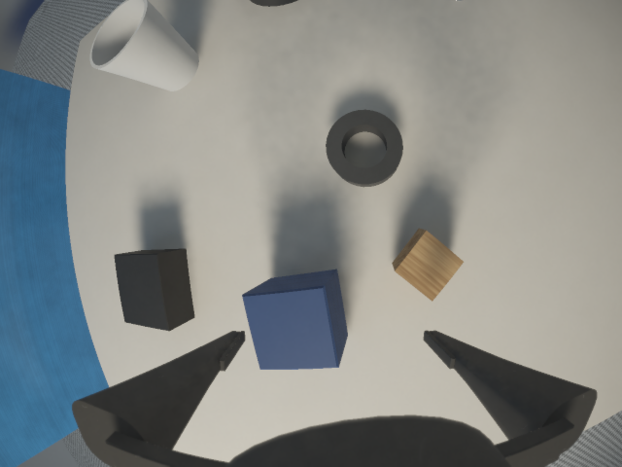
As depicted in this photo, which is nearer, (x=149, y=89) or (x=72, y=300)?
(x=149, y=89)

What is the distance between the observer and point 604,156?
152 mm

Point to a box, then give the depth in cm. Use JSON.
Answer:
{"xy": [155, 288], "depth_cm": 21.3}

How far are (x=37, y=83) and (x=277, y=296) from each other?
2.209ft

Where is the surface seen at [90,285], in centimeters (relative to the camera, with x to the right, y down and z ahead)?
(-29.5, 7.0, 29.5)

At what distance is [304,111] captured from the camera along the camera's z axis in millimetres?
216

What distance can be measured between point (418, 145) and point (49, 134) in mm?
663

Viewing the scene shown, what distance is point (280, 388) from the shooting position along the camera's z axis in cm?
23.7

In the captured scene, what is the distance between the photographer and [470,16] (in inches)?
6.85

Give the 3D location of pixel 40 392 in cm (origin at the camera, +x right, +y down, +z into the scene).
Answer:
(-48.2, 28.3, 27.8)

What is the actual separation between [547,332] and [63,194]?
777 millimetres

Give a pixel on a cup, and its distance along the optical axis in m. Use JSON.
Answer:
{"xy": [146, 49], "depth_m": 0.164}

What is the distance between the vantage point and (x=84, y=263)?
0.30m

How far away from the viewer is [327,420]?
0.750 feet

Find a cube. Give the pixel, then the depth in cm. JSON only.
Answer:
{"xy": [297, 321], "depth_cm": 16.9}

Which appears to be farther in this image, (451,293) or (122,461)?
(451,293)

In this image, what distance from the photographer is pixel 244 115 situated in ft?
0.75

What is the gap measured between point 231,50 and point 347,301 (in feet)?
0.83

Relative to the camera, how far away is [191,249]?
9.76 inches

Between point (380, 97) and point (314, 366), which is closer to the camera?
point (314, 366)
